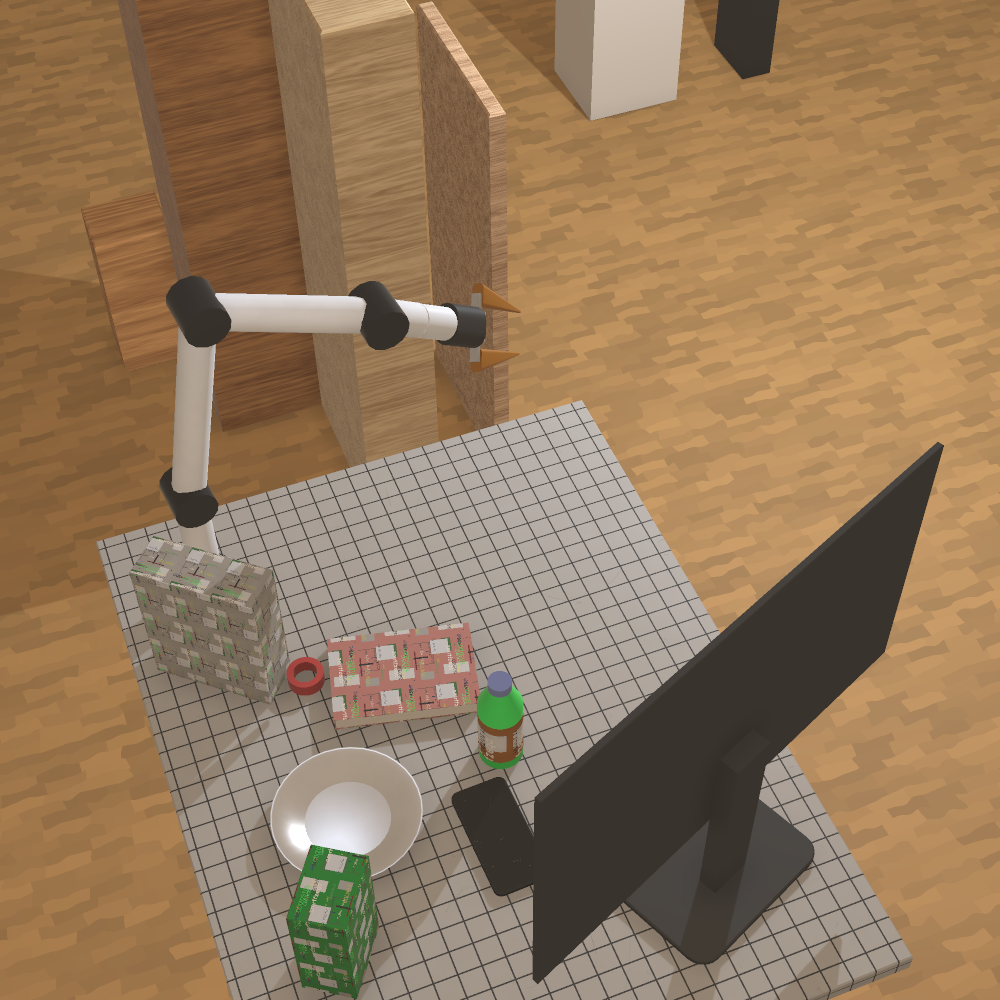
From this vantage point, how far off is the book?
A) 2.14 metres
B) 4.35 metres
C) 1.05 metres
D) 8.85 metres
A

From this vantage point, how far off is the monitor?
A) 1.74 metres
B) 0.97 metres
A

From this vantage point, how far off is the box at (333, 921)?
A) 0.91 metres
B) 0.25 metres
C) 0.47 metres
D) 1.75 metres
D

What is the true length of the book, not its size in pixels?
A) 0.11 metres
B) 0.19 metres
B

